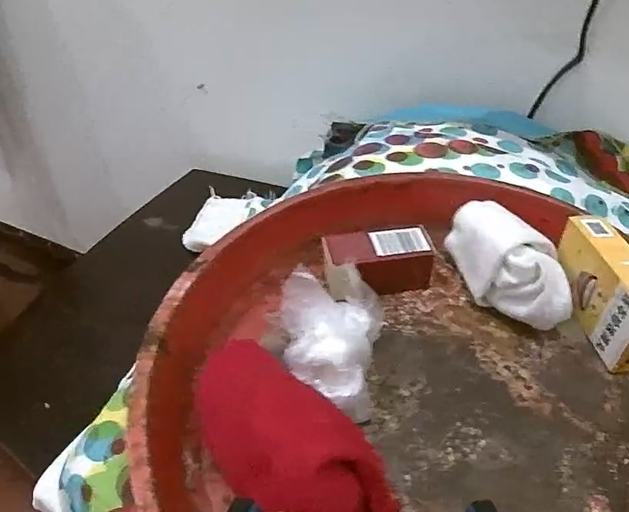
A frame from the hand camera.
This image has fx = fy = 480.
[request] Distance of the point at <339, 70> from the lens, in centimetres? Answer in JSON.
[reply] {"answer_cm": 54.1}
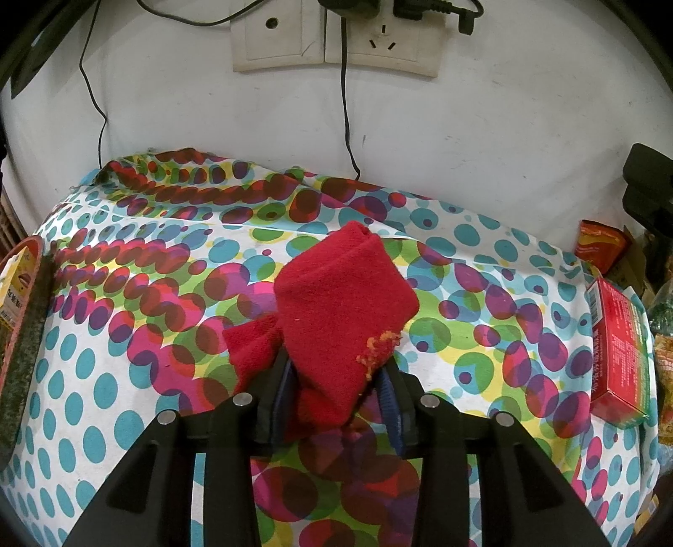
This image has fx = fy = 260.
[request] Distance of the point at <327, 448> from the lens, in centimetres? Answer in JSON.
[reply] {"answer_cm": 10.0}
